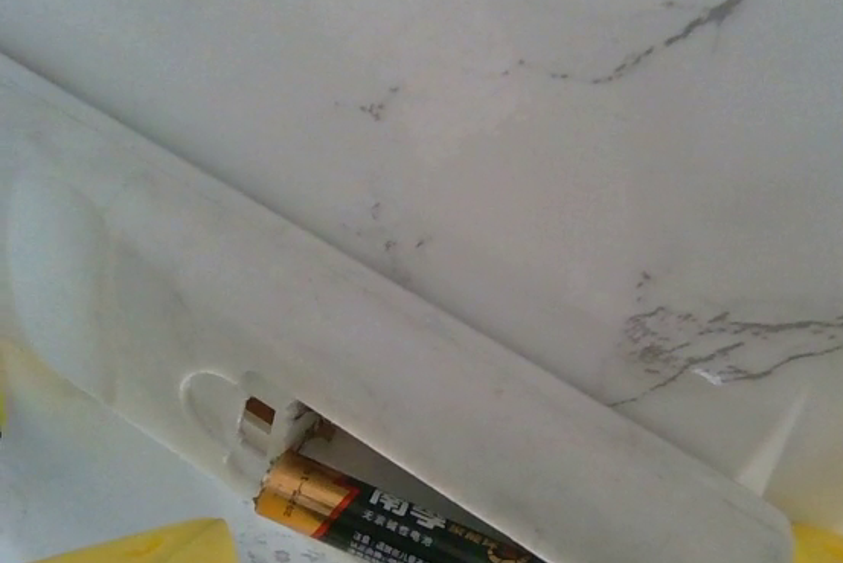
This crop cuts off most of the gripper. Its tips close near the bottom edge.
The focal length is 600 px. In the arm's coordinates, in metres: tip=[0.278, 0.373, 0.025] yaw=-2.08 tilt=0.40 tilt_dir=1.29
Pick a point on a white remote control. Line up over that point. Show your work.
White remote control: pixel (459, 392)
Going straight down, the gripper lands at: (491, 552)
Error right in the picture ≈ -0.002 m
Error up in the picture ≈ 0.033 m
Picture right, in the arm's axes = (cos(yaw), sin(yaw)) = (cos(-2.08), sin(-2.08)) = (-0.487, -0.873)
Picture up, in the arm's axes = (-sin(yaw), cos(yaw)) = (0.873, -0.487)
Move = error right × picture right + error up × picture up = -0.002 × (-0.487, -0.873) + 0.033 × (0.873, -0.487) = (0.030, -0.014) m
Target = tip + move = (0.278, 0.373) + (0.030, -0.014) = (0.308, 0.359) m
Length of the move = √(0.030² + (-0.014)²) = 0.033 m
Already lined up (within 0.02 m)? 0.033 ≥ 0.02, so no
